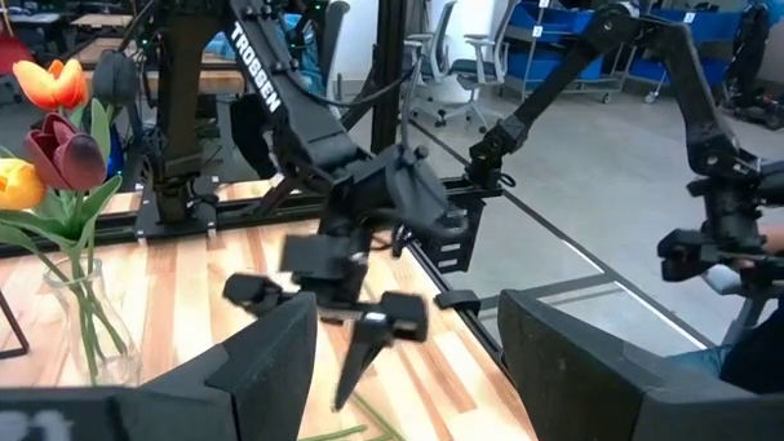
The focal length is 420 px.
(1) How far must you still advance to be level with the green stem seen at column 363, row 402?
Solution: 0.263 meters
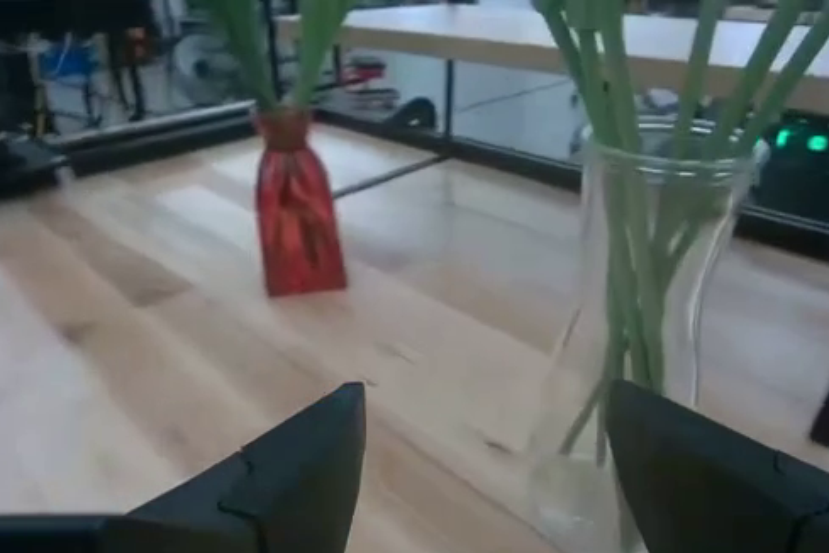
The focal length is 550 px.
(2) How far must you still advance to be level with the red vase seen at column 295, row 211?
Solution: 0.229 meters
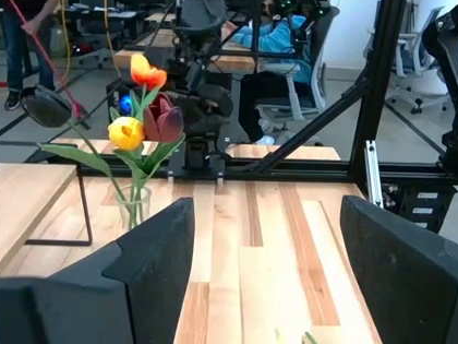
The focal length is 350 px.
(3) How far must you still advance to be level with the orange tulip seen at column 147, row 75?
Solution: 0.372 meters
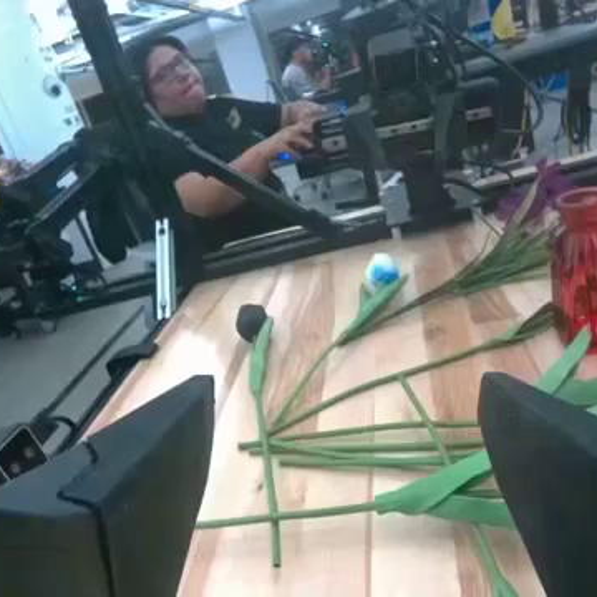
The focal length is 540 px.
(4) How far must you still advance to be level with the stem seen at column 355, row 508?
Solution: 0.158 meters
